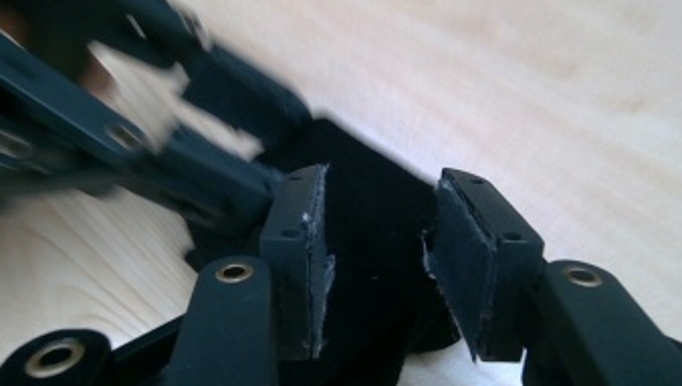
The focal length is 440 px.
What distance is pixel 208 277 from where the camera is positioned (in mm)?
68

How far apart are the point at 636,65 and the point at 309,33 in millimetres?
162

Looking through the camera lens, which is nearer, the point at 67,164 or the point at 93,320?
the point at 67,164

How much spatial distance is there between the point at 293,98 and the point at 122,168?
0.066 m

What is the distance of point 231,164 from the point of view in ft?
0.370

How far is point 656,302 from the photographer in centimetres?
14.8

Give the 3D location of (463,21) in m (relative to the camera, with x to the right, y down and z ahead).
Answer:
(0.064, -0.091, 0.229)

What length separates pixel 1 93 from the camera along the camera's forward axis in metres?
0.090

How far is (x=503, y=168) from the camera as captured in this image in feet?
0.588

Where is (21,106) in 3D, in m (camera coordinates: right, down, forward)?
(-0.065, -0.018, 0.089)

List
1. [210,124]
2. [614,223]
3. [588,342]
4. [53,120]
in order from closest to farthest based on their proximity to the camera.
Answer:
[588,342] < [53,120] < [614,223] < [210,124]

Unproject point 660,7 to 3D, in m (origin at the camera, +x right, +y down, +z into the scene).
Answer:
(0.172, -0.100, 0.231)

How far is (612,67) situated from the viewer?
0.208 meters

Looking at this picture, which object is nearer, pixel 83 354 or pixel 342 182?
pixel 83 354

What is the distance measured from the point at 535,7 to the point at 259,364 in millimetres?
247

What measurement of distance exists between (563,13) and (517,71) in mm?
56

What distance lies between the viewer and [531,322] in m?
0.073

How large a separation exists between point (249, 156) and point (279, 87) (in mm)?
49

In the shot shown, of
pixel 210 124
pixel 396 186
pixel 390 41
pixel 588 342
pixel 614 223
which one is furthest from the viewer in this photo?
pixel 390 41

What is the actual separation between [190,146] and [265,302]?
0.190 feet

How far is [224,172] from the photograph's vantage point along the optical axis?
11.0cm

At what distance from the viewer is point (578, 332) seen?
0.057 m

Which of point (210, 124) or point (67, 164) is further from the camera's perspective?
point (210, 124)
